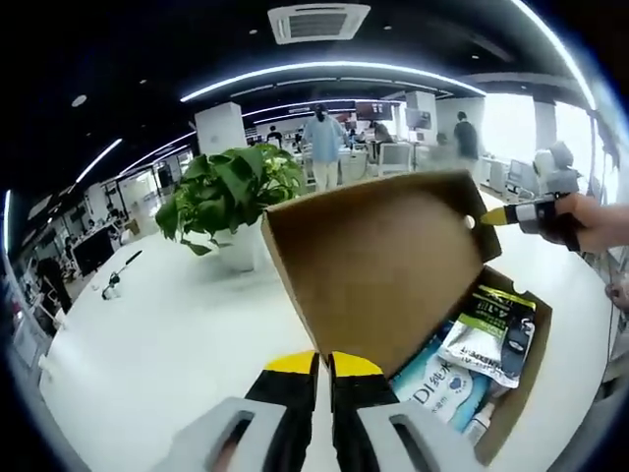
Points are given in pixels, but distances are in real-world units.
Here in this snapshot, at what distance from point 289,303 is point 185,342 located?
22.9 cm

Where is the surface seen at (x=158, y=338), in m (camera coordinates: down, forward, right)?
(0.177, 0.313, -0.355)

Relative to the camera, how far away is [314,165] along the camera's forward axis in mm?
2542

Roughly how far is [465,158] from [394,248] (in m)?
3.401

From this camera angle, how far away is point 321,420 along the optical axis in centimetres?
19.8

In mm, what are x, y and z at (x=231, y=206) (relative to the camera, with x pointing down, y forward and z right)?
(-91, 349, -171)

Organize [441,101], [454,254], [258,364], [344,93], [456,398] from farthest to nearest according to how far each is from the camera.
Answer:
1. [344,93]
2. [441,101]
3. [258,364]
4. [454,254]
5. [456,398]

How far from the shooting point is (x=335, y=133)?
2.279 metres

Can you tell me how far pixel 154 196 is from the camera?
151.47 inches

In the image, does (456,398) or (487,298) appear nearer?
(456,398)

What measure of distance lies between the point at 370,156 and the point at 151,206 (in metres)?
5.272

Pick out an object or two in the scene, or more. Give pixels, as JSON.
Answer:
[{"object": "brown cardboard shoe box", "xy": [526, 374]}, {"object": "potted green plant", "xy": [231, 197]}]

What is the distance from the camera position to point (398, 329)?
6.89 inches

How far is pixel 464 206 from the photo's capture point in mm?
250

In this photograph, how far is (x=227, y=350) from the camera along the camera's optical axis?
29.9 cm

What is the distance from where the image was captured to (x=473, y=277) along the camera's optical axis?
0.807 ft

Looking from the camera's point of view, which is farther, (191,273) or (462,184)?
(191,273)

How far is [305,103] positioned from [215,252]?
19.389 feet
